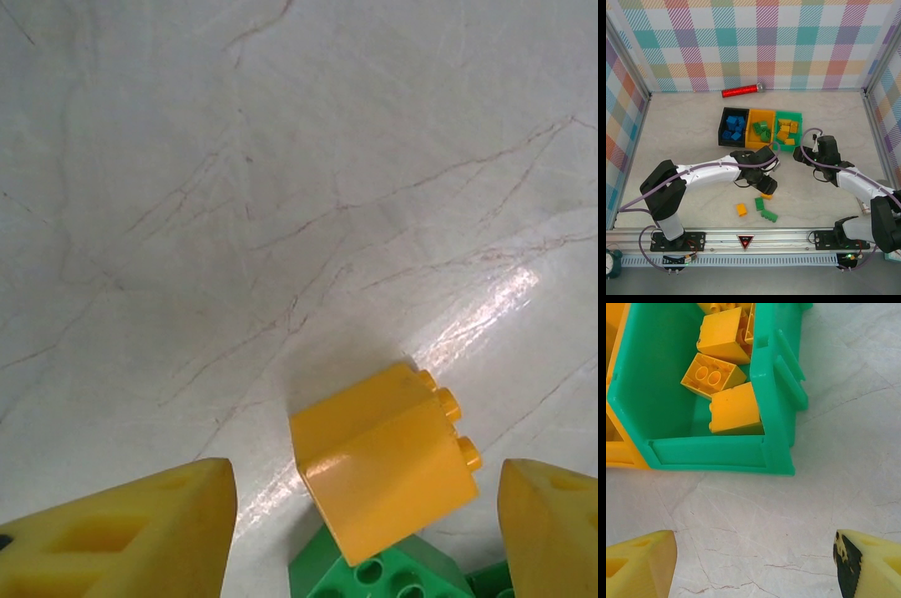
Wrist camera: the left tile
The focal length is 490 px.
measured fingertip distance to the green brick near (x=371, y=575) (cm): 6.5
the yellow brick near (x=384, y=461) lateral offset from jaws (cm): right: 0.4
the yellow brick near (x=384, y=461) z distance from camera (cm): 12.0
